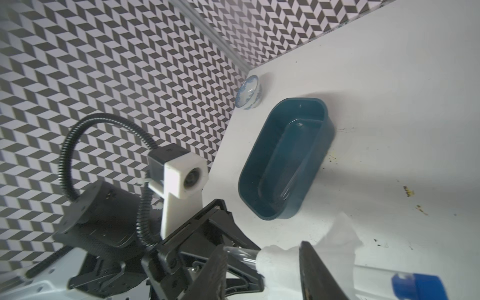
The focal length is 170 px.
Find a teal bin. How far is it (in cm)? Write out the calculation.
Position in the image: (285, 158)
Endpoints: (255, 141), (317, 172)
Size in the image = sqrt((317 - 255)^2 + (172 - 141)^2) = 69 px
Real size ≈ 15.9 cm
Depth = focal length * real size / size in the image = 170 * 15.9 / 69 = 39.2 cm
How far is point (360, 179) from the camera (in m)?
0.277
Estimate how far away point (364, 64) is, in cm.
35.4
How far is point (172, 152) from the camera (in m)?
0.156
